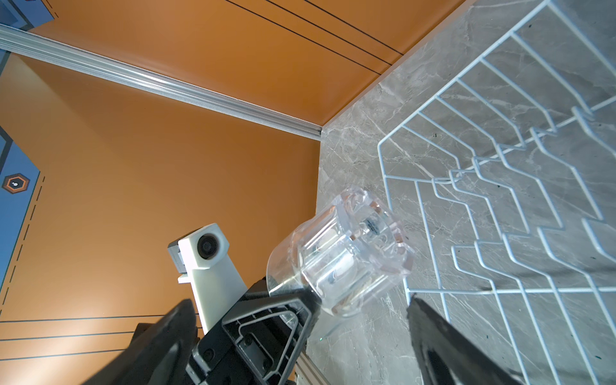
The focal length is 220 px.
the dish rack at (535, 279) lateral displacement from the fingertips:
right by 26.3 cm
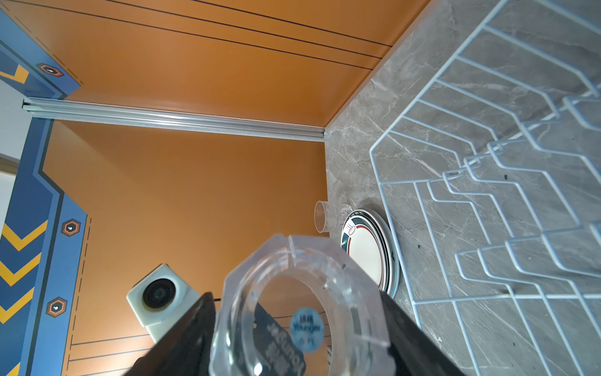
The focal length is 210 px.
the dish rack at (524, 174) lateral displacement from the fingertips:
right by 26.4 cm
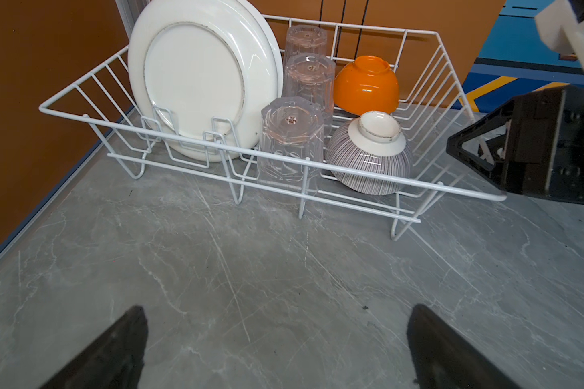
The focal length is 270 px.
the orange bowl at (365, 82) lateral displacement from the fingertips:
right by 13.9 cm
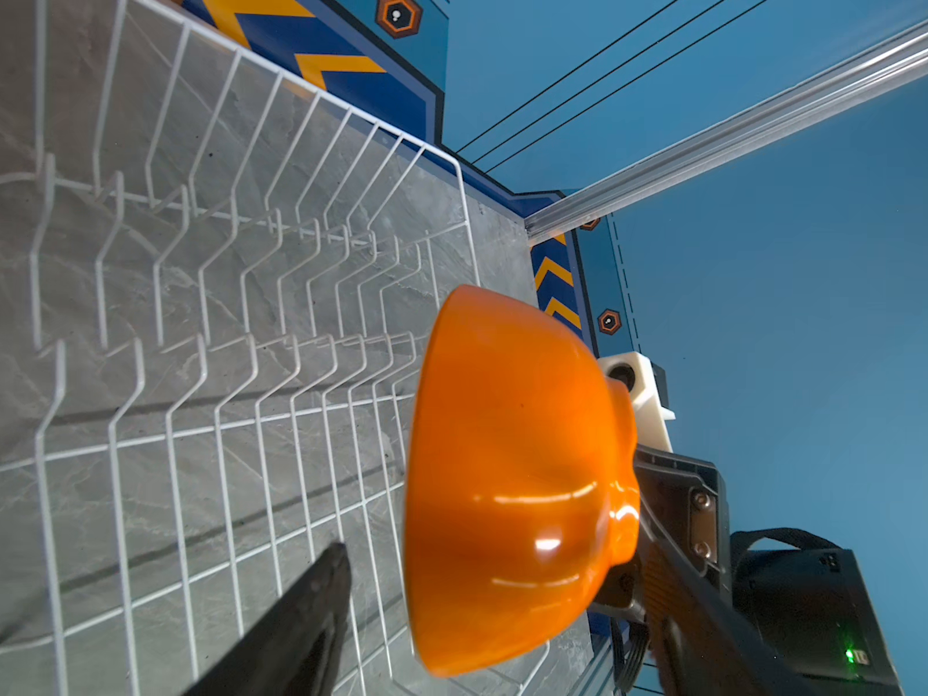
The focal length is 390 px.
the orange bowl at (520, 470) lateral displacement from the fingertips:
right by 0.6 cm
